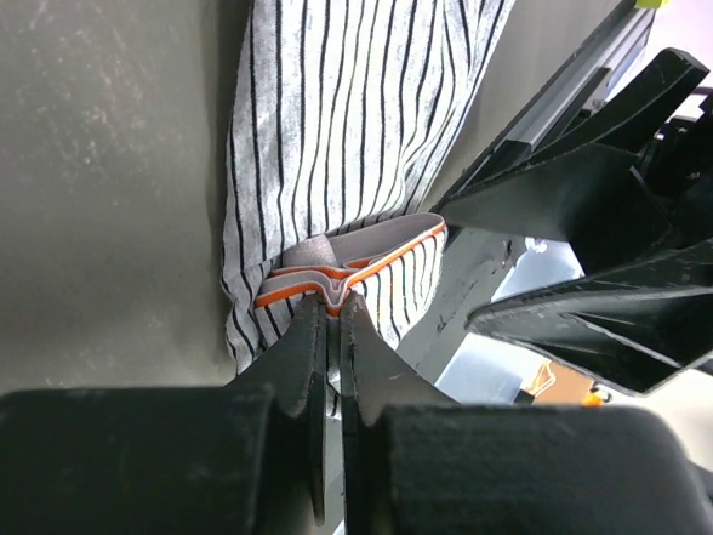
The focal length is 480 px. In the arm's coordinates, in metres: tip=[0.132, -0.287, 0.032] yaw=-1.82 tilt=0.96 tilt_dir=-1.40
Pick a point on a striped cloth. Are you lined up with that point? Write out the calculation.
Striped cloth: pixel (366, 50)
Spot straight below the gripper: (277, 278)
Offset right in the image ≈ 0.023 m
Offset up in the image ≈ 0.072 m
Image right, in the arm's axes = (cos(yaw), sin(yaw)) = (cos(-1.82), sin(-1.82)) = (-0.247, -0.969)
Image up, in the arm's axes = (-sin(yaw), cos(yaw)) = (0.969, -0.247)
Move = offset right × image right + offset up × image up = 0.023 × (-0.247, -0.969) + 0.072 × (0.969, -0.247) = (0.064, -0.040) m
Target = tip + move = (0.132, -0.287) + (0.064, -0.040) = (0.196, -0.327) m
Distance to move = √(0.064² + (-0.040)²) = 0.075 m
Lined up (within 0.02 m)? 0.075 ≥ 0.02, so no
